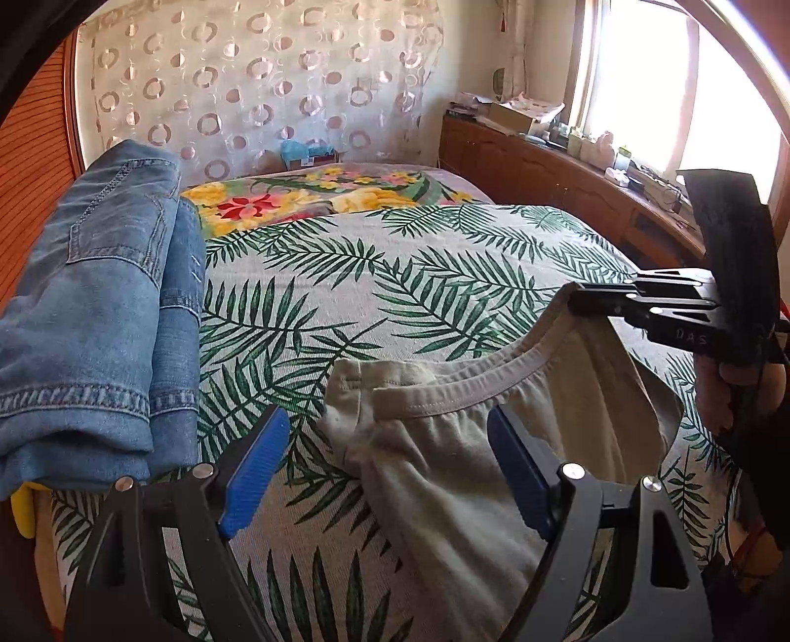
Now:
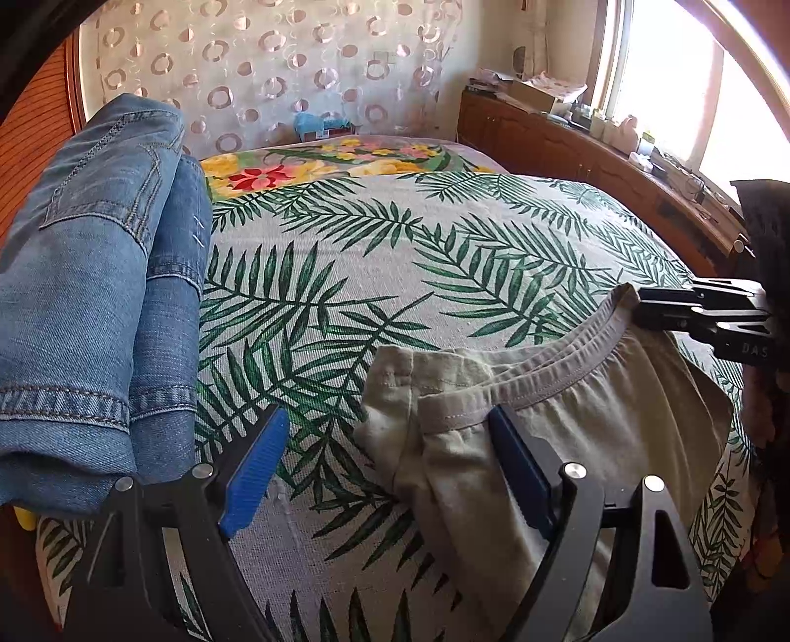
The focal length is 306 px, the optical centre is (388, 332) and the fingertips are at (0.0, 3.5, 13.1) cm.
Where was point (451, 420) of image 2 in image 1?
[394, 412]
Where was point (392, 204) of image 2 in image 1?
[359, 241]
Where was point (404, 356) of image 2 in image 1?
[353, 365]
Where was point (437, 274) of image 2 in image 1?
[392, 302]
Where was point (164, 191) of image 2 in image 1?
[168, 236]
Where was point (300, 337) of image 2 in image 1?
[279, 355]
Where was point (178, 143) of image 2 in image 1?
[177, 192]
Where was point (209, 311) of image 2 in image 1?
[206, 335]
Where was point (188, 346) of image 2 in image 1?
[192, 361]
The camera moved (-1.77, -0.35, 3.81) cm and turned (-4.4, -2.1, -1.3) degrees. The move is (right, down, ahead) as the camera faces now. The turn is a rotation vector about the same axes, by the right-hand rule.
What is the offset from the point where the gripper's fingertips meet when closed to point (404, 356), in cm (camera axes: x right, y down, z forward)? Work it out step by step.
In image 1: (353, 365)
Lens distortion: small
Without the rotation = (353, 365) rotated by (4.4, 2.1, 1.3) degrees = (364, 341)
Shift in x = 364 - 404 = -40 px
Pixels from centre = 364 - 388 = -24 px
Depth = (focal length × move right - pixels from centre × move ahead) / shift = (306 × (-1.77) - (-24) × 3.81) / (-40) = (-541.62 - (-91.44)) / (-40) = -450.18 / (-40) = 11.3 cm
Right of the camera = (x - centre x) × depth / focal length = (404 - 388) × 11.3 / 306 = 0.6 cm
Down from the camera = (y - centre y) × depth / focal length = (356 - 332) × 11.3 / 306 = 0.9 cm
Offset = (right, down, depth) - fingertips = (0.6, 0.9, 11.3) - (0.0, 3.5, 13.1) = (0.6, -2.6, -1.8) cm
Would the fingertips close on that exact spot? no
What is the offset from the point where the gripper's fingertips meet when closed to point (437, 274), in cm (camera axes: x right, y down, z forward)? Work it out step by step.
In image 1: (392, 302)
Lens distortion: small
Without the rotation = (392, 302) rotated by (4.4, 2.1, 1.3) degrees = (404, 278)
Shift in x = 404 - 437 = -33 px
Pixels from centre = 404 - 388 = 16 px
Depth = (focal length × move right - pixels from centre × move ahead) / shift = (306 × (-1.77) - 16 × 3.81) / (-33) = (-541.62 - 60.96) / (-33) = -602.58 / (-33) = 18.3 cm
Right of the camera = (x - centre x) × depth / focal length = (437 - 388) × 18.3 / 306 = 2.9 cm
Down from the camera = (y - centre y) × depth / focal length = (274 - 332) × 18.3 / 306 = -3.5 cm
Offset = (right, down, depth) - fingertips = (2.9, -3.5, 18.3) - (0.0, 3.5, 13.1) = (2.9, -7.0, 5.2) cm
Would the fingertips close on that exact spot? no
